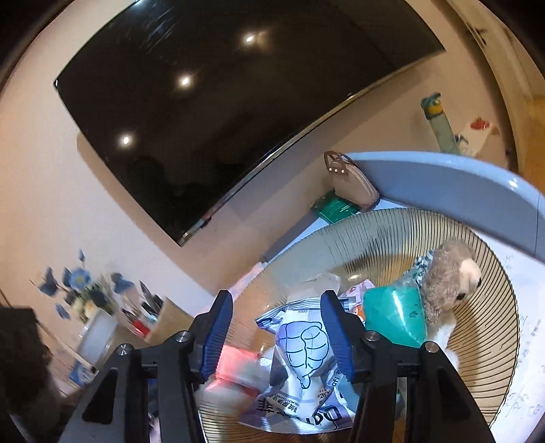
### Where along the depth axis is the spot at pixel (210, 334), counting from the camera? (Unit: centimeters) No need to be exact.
8cm

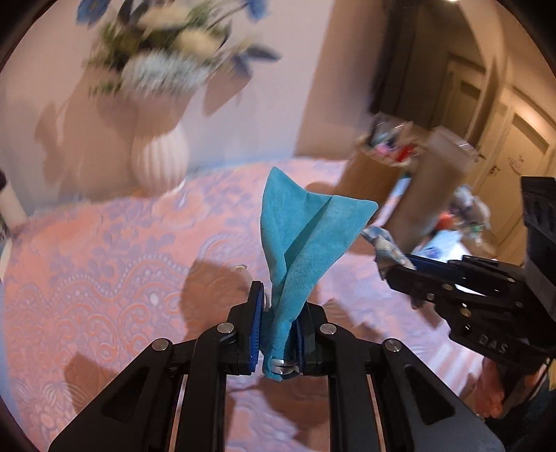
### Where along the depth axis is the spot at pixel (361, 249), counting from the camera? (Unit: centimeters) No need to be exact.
29cm

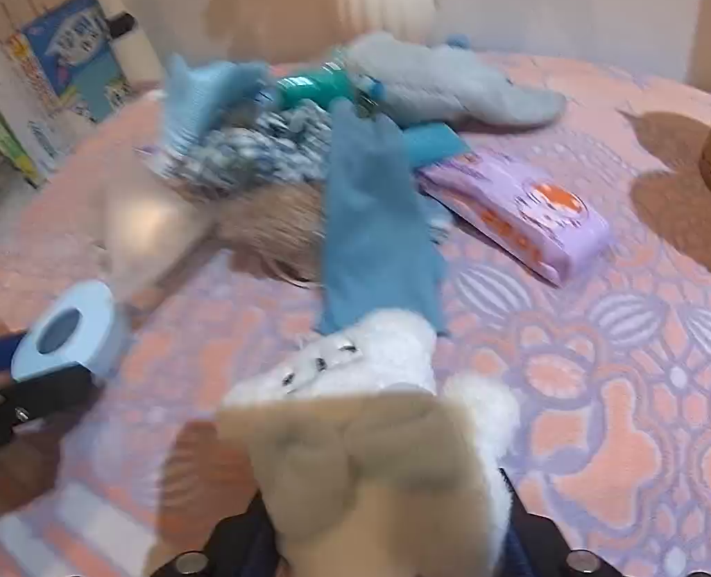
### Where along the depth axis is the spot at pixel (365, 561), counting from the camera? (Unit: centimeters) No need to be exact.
8cm

